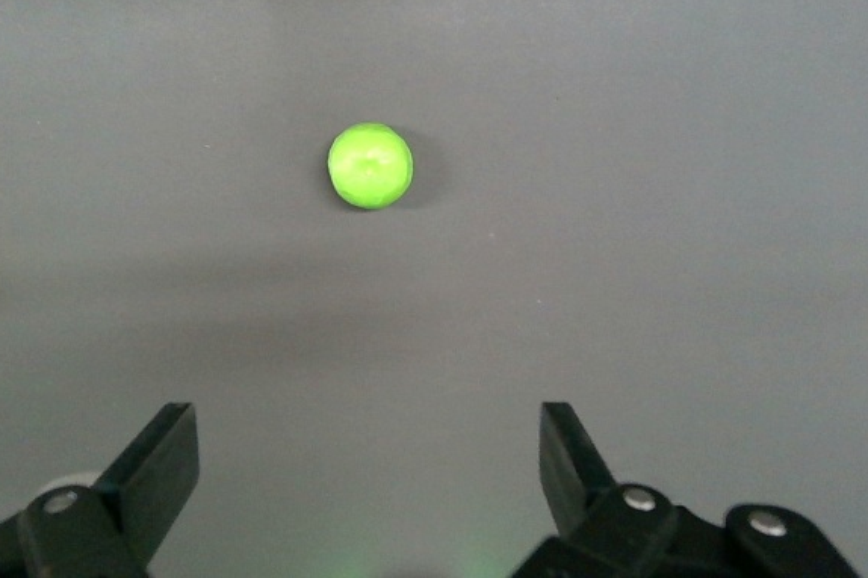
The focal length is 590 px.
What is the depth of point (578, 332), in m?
0.61
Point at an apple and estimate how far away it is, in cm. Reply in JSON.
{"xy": [369, 165], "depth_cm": 51.1}
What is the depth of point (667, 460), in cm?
64.5
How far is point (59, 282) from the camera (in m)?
0.60
